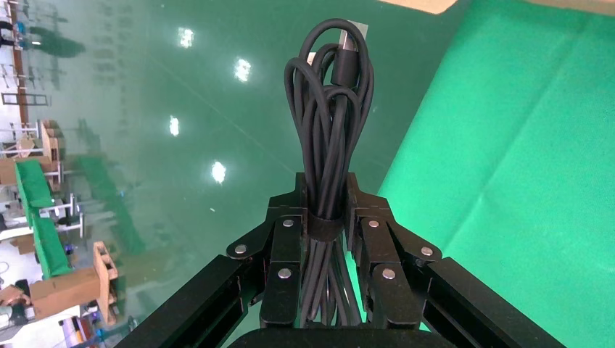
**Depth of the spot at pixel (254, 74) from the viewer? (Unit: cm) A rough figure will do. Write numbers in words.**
Fifty-nine centimetres.

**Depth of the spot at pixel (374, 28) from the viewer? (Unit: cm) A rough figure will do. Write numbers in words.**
Forty-two centimetres.

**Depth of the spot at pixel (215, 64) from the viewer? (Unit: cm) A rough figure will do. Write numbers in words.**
Sixty-seven centimetres.

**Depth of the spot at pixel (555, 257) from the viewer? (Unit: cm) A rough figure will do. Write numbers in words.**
Thirty-three centimetres.

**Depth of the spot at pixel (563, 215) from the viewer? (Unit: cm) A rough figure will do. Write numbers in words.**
Thirty-two centimetres.

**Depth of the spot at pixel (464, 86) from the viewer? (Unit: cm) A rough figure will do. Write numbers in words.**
Thirty-six centimetres.

